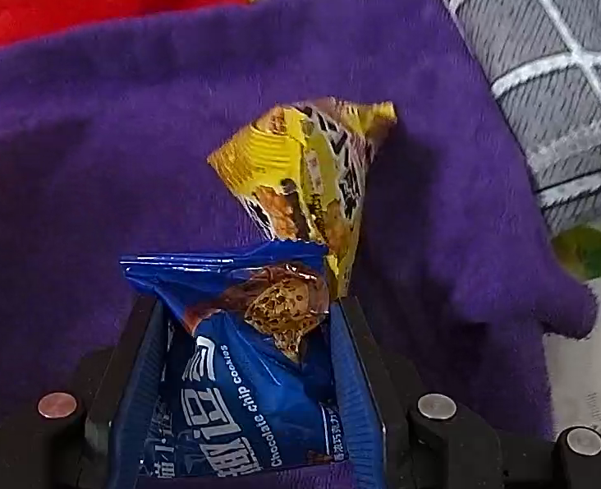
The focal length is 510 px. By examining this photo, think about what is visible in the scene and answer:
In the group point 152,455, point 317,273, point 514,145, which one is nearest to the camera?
point 152,455

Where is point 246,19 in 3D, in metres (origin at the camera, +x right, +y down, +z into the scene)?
(-0.022, -0.095, 0.198)

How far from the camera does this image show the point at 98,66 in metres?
0.213

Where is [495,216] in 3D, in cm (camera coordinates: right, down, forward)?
(5.4, -0.7, 13.3)

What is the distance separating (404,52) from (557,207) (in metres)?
0.084

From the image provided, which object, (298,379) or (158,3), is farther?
(158,3)

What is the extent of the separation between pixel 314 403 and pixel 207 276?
4.0 centimetres

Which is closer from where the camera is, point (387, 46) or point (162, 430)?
point (162, 430)

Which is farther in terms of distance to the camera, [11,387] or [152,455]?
[11,387]

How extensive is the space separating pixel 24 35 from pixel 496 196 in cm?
23.3

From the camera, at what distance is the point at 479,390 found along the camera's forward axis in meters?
0.124

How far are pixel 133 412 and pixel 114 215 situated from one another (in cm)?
12.2

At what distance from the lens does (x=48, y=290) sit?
17.4 cm

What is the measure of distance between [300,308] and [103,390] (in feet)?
0.175

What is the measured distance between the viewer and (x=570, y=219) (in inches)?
5.78

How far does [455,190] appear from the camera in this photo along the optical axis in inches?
5.92

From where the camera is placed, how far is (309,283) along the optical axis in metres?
0.125

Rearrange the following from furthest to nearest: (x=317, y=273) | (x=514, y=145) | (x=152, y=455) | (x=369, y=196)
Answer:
(x=369, y=196)
(x=514, y=145)
(x=317, y=273)
(x=152, y=455)

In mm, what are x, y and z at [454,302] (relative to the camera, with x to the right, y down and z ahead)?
(45, 17, 142)

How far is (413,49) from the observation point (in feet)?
0.594

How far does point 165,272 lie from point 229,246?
0.176ft

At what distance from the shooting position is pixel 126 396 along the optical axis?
0.265 ft

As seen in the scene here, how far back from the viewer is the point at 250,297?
0.120 m
